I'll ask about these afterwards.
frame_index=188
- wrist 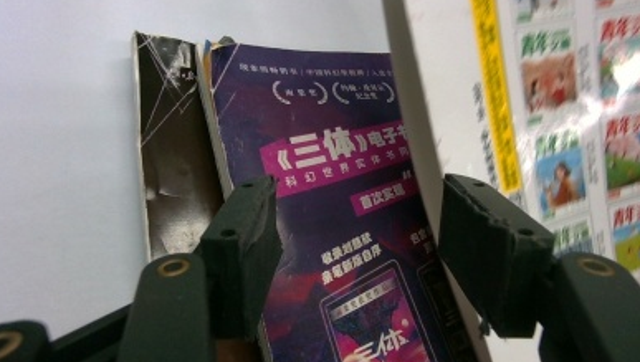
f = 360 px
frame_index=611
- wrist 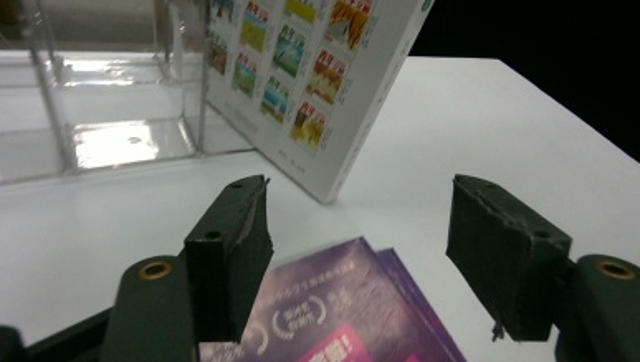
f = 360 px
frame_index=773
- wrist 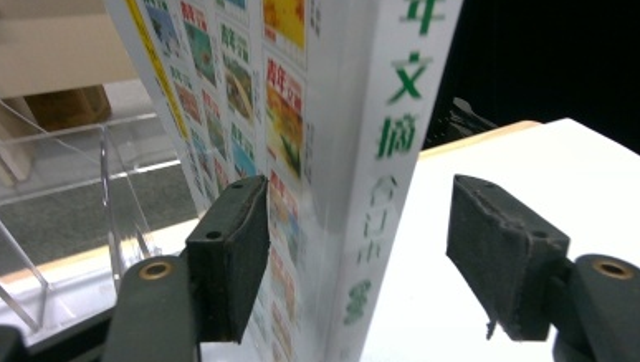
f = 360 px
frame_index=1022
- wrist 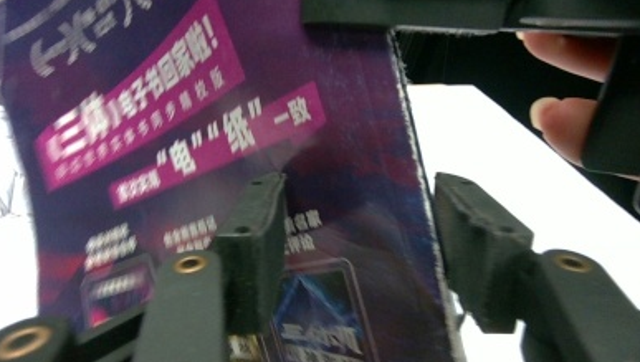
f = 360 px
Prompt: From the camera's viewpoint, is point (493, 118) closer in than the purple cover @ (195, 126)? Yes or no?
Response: no

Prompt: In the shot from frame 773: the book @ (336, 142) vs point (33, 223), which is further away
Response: point (33, 223)

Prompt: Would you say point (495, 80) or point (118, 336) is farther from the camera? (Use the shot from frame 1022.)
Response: point (495, 80)

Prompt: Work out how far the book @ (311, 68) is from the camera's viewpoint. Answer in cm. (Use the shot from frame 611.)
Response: approximately 22.4 centimeters

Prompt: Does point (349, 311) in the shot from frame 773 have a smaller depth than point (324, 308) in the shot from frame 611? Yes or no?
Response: yes

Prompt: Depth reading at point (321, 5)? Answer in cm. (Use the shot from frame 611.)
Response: approximately 20.4 centimeters

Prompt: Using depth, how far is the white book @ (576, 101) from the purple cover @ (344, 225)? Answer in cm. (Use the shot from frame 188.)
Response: approximately 12.1 centimeters

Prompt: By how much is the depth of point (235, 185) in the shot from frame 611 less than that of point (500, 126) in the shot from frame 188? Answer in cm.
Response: 5.9 centimeters

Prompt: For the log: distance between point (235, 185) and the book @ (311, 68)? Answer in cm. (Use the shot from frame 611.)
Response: approximately 14.8 centimeters

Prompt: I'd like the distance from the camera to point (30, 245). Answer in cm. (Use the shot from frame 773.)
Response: approximately 113.6 centimeters

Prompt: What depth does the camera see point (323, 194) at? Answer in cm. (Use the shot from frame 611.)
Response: approximately 26.0 centimeters

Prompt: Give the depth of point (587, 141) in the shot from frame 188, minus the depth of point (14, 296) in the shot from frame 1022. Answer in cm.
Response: -6.5 centimeters

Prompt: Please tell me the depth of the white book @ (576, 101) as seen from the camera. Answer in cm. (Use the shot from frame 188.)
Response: approximately 16.0 centimeters

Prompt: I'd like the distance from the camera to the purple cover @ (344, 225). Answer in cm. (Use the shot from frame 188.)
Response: approximately 15.8 centimeters

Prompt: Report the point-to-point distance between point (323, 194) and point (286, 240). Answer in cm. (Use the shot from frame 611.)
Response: approximately 4.5 centimeters

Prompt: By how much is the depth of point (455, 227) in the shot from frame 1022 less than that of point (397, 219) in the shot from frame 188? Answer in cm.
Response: 8.8 centimeters

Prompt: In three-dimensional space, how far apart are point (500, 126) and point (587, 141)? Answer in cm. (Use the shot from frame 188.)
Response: approximately 4.8 centimeters

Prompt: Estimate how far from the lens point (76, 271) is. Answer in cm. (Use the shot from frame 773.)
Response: approximately 28.8 centimeters

